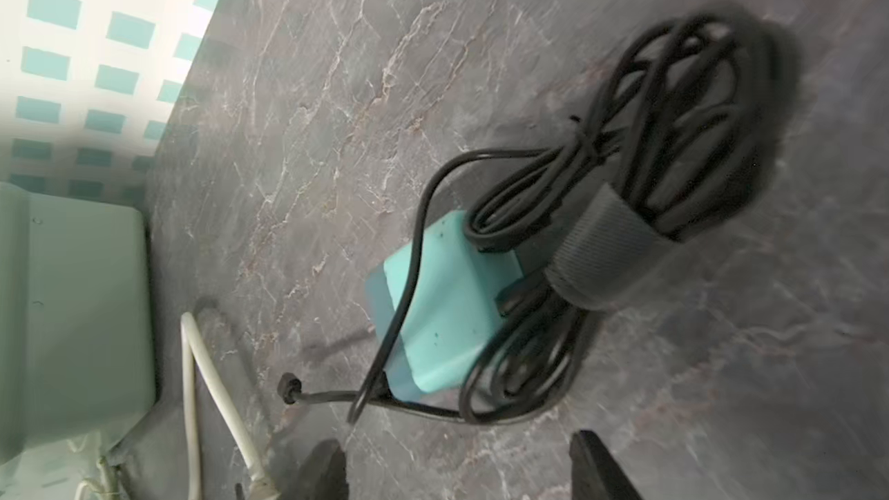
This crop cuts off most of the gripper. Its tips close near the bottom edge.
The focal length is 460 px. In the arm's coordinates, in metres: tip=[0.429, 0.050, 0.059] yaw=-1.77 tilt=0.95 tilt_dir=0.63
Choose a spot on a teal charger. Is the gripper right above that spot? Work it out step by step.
Teal charger: at (438, 310)
Where the gripper would land: (581, 427)
Error right in the image ≈ -0.028 m
Error up in the image ≈ 0.030 m
Image right, in the arm's axes = (cos(yaw), sin(yaw)) = (cos(-1.77), sin(-1.77)) = (-0.198, -0.980)
Image up, in the arm's axes = (-sin(yaw), cos(yaw)) = (0.980, -0.198)
Move = error right × image right + error up × image up = -0.028 × (-0.198, -0.980) + 0.030 × (0.980, -0.198) = (0.035, 0.021) m
Target = tip + move = (0.429, 0.050) + (0.035, 0.021) = (0.464, 0.071) m
Distance to move = √(0.035² + 0.021²) = 0.041 m
Lined up (within 0.02 m)? 0.041 ≥ 0.02, so no
